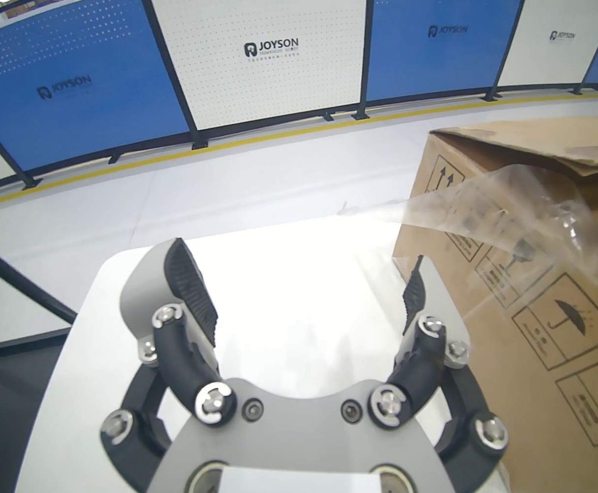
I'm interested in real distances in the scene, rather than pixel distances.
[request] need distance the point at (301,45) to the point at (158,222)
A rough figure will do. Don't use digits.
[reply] One hundred sixty centimetres
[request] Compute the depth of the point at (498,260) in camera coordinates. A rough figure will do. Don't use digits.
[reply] Fourteen centimetres
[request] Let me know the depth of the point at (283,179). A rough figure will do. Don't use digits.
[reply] One hundred fifty-four centimetres
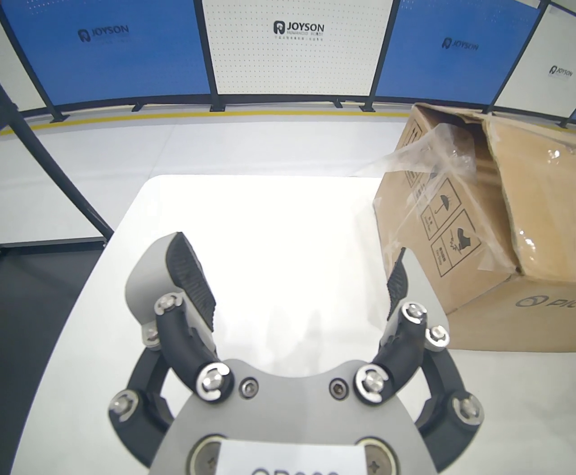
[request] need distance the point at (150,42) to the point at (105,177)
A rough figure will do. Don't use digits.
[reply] One hundred eleven centimetres
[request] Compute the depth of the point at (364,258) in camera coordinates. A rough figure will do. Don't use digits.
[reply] Thirty-one centimetres
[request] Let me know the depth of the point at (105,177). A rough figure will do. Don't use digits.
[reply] One hundred twenty-nine centimetres
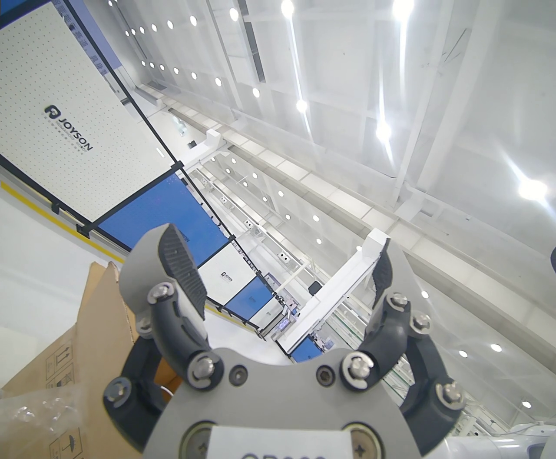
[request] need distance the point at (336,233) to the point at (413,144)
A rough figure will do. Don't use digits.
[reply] Four hundred ninety-four centimetres
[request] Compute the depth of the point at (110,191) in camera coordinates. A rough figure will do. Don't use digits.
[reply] One hundred eighty-nine centimetres
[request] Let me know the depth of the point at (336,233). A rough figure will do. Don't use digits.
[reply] One thousand thirty centimetres
